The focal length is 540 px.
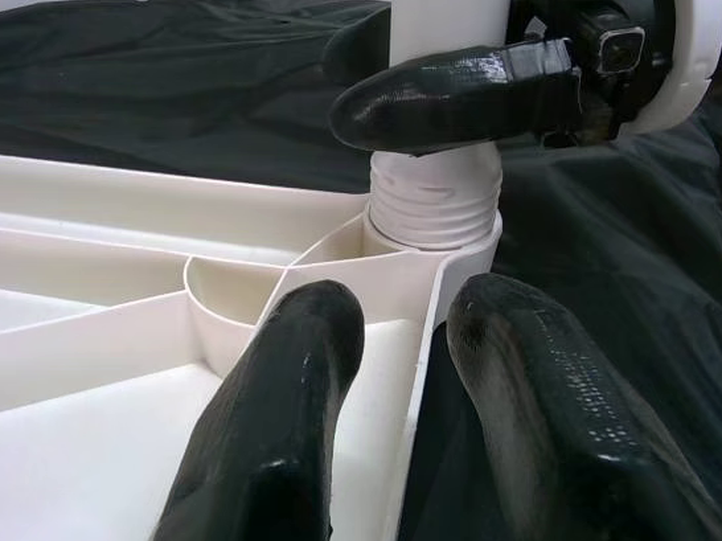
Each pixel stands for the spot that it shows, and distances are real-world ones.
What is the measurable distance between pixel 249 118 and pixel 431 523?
276mm

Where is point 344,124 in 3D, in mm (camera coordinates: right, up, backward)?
(-5, 40, -150)

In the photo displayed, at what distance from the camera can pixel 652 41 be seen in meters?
0.14

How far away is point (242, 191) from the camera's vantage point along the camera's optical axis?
0.21 metres

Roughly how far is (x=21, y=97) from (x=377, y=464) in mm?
351

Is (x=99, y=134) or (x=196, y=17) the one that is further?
(x=196, y=17)

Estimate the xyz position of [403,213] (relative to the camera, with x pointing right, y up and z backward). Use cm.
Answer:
(1.5, 1.9, -18.5)

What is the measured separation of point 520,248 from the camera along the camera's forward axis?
24.2 centimetres

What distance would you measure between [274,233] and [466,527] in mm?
131

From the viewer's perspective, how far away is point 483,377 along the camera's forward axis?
83 mm

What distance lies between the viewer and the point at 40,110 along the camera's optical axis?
34.1cm

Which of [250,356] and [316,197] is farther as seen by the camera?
[316,197]

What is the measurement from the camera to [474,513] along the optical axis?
0.15 meters

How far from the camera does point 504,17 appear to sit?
152mm

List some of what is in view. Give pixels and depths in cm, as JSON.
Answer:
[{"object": "corner socket", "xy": [439, 226], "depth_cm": 18.4}]

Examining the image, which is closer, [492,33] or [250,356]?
[250,356]

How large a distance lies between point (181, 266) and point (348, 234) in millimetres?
63

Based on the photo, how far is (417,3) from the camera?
0.497ft
